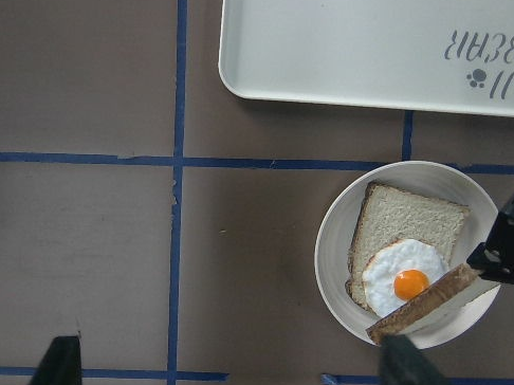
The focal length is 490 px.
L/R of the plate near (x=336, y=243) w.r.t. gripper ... Right.
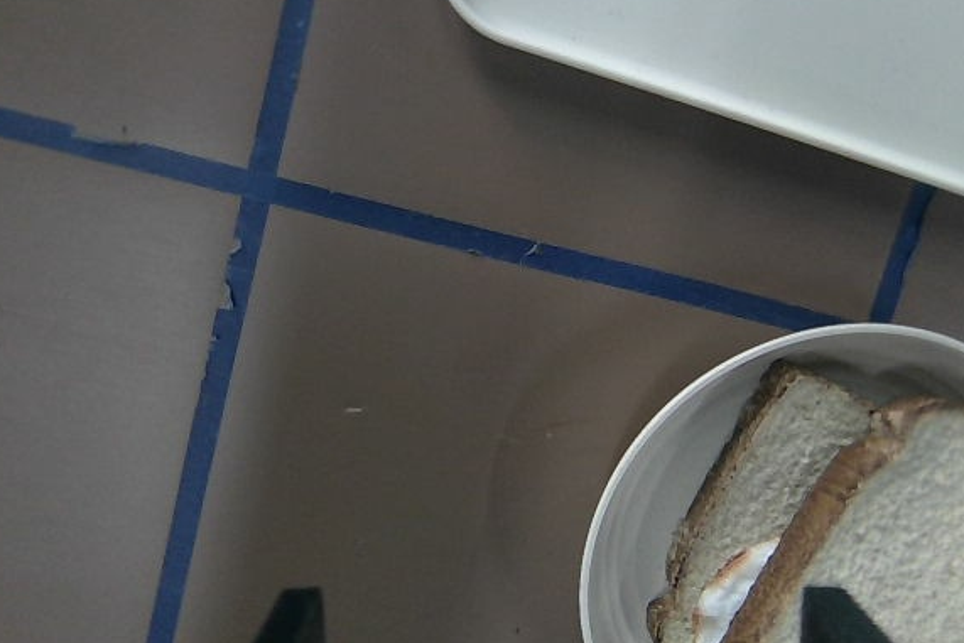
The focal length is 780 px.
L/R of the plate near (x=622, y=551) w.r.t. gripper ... Right.
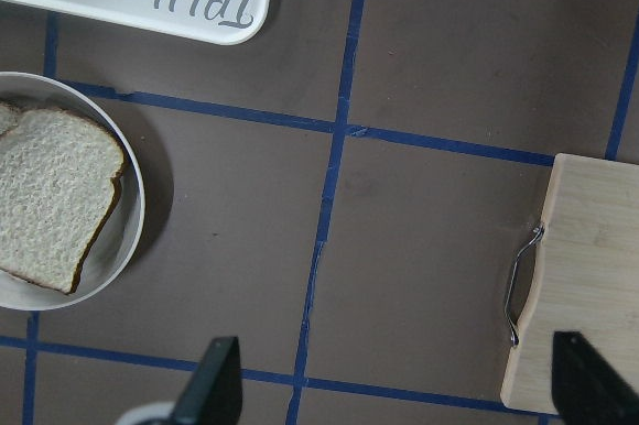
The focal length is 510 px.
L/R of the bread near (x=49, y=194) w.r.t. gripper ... Left.
